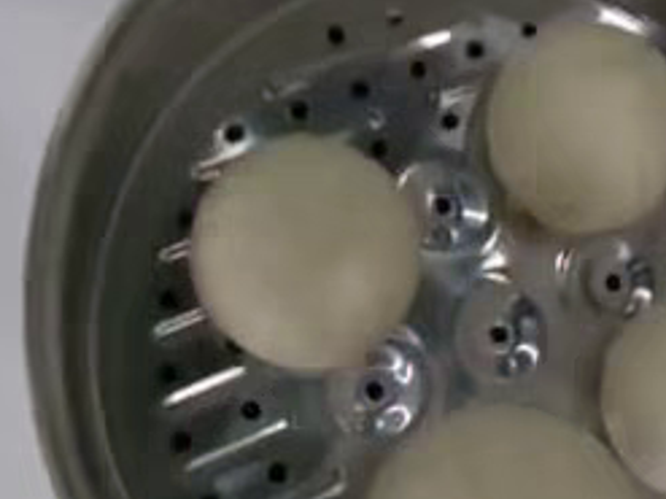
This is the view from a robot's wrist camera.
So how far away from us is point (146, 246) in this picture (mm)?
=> 312 millimetres
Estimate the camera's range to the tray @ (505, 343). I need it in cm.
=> 31.6 centimetres
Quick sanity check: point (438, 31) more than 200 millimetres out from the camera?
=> yes
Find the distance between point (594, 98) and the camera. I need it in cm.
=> 29.7 centimetres
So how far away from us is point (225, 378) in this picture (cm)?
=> 31.0 centimetres
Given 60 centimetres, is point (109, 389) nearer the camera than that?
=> yes
